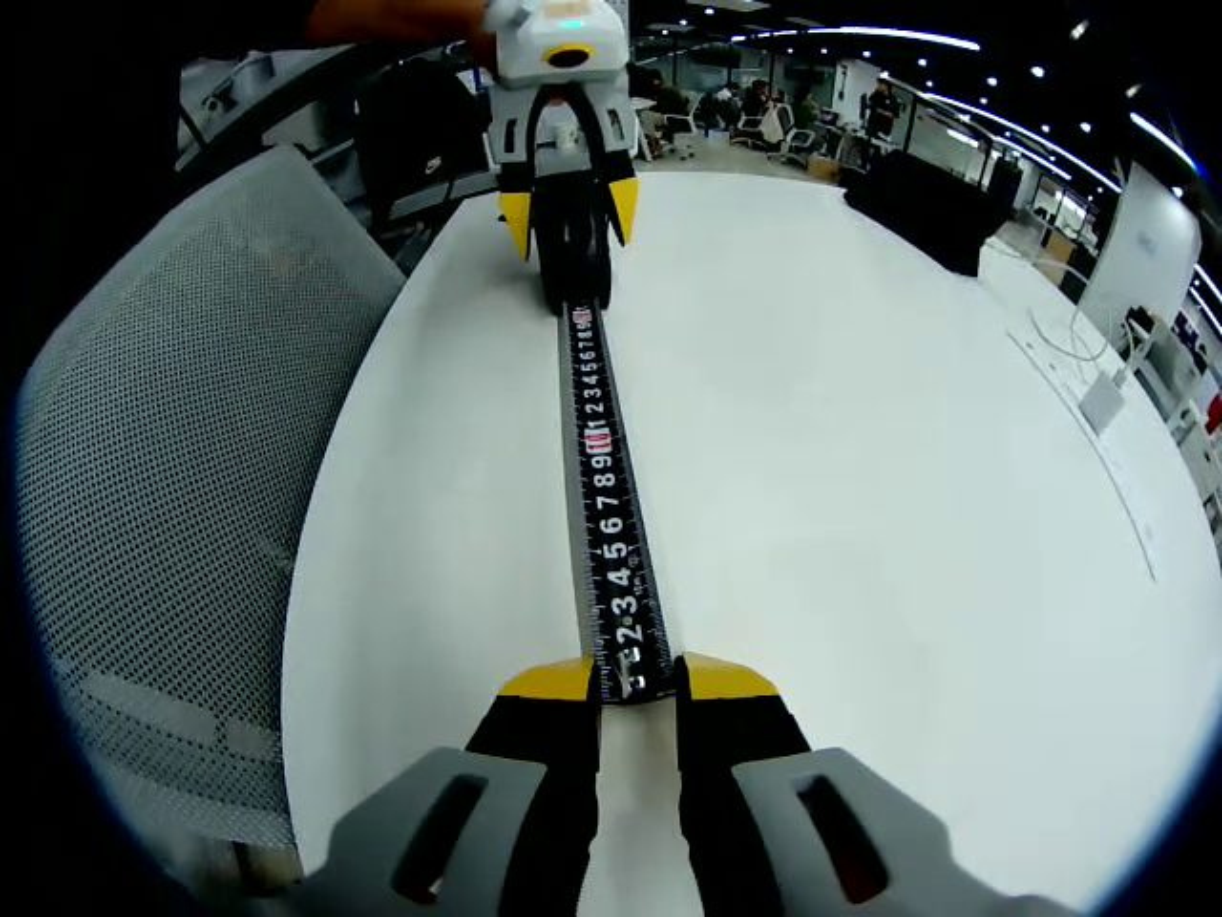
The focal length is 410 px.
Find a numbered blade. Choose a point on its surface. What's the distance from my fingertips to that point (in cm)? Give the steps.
Where the fingertips would meet: at (638, 654), depth ≈ 12.5 cm
Numbered blade: at (631, 640), depth ≈ 11.8 cm
Ahead = object depth − fingertip depth = 11.8 − 12.5 = -0.7 cm
Right of the fingertips ≈ -0.3 cm
Down from the fingertips ≈ -0.8 cm
Straight-line distance = √(ahead² + right² + down²) = √((-0.7)² + (-0.3)² + (-0.8)²) = 1.1 cm
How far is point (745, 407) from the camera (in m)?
0.194
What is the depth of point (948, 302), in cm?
28.1
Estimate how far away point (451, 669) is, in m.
0.125
